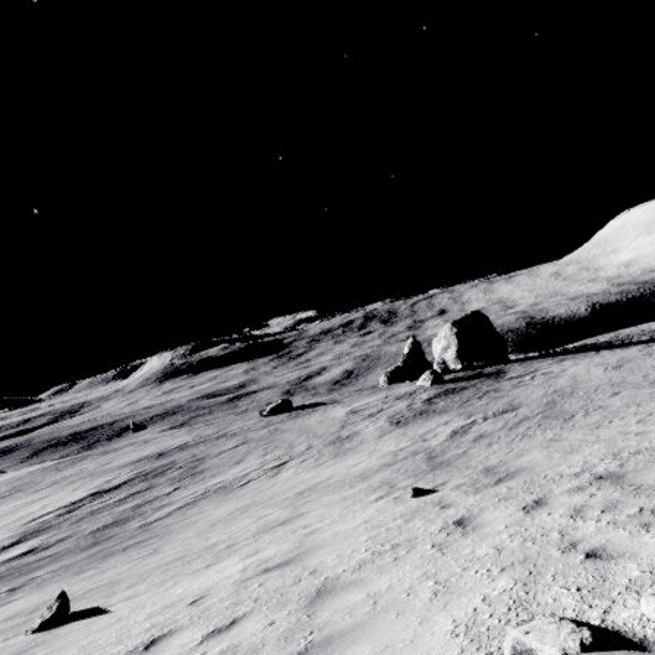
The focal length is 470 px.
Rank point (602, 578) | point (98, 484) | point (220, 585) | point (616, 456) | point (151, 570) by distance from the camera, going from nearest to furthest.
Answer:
point (602, 578) < point (616, 456) < point (220, 585) < point (151, 570) < point (98, 484)

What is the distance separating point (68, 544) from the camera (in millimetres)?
19577

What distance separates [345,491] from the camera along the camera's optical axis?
13751mm

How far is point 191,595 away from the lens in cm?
805

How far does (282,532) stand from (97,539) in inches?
424

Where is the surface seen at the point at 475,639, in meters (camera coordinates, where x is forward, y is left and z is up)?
(3.33, -1.04, -2.15)

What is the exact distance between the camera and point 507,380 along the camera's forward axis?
1194 inches

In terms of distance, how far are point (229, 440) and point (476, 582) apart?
110ft

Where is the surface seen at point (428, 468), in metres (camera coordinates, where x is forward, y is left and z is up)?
(13.06, -2.85, -3.87)

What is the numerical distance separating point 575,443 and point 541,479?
2916 mm

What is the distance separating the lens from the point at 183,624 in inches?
255

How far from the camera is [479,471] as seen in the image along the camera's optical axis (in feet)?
34.5

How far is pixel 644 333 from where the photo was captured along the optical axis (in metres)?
48.2

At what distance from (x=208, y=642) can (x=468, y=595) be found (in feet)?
9.79

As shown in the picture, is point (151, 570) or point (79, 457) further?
point (79, 457)

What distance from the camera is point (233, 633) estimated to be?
17.9 feet

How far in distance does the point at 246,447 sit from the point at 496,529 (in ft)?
86.5

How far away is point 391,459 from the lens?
16446mm

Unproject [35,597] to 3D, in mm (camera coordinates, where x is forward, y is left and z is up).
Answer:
(12541, 6947, -6470)

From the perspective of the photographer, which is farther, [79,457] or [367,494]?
[79,457]

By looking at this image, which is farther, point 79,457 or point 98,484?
point 79,457

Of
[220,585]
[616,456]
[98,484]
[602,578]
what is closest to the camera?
[602,578]

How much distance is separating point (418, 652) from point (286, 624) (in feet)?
6.91
